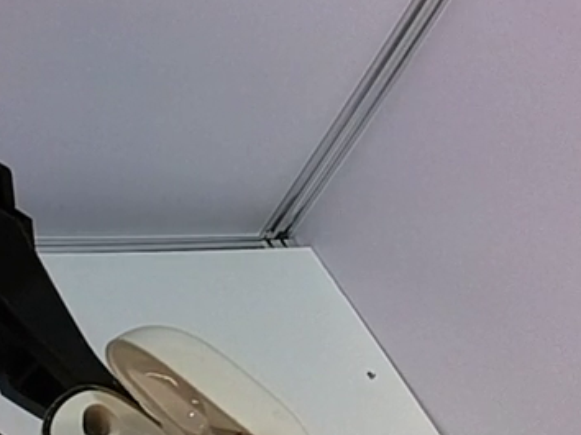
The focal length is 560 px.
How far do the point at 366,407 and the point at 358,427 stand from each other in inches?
1.58

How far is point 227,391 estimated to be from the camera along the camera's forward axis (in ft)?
0.367

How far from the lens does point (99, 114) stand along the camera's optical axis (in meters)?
0.580

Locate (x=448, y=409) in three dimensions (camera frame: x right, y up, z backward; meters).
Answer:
(0.215, -0.256, -0.703)

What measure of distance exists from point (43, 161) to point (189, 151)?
0.190 metres

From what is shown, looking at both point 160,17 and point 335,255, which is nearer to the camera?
point 160,17

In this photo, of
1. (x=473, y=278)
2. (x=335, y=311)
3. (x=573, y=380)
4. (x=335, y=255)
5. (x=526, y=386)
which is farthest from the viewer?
(x=335, y=255)

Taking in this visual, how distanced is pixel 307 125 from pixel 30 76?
40.4 centimetres

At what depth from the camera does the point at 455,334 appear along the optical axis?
702 millimetres

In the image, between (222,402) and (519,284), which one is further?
(519,284)

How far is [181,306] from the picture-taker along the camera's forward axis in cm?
64.7

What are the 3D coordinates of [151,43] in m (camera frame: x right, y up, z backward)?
(-0.143, 0.182, -0.554)

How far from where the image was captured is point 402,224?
762mm

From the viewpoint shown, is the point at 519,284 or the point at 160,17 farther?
the point at 519,284

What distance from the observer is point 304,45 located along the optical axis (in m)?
0.671

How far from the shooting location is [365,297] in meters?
0.808

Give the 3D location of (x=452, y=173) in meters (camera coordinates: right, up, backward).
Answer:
(0.211, 0.056, -0.708)

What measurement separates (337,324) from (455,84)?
36.2 cm

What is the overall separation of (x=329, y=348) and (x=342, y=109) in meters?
0.338

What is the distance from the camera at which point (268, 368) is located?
2.110ft

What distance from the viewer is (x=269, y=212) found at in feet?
2.914

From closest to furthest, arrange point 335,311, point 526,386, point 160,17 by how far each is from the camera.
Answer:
point 160,17 < point 526,386 < point 335,311

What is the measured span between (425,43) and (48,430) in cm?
72.6
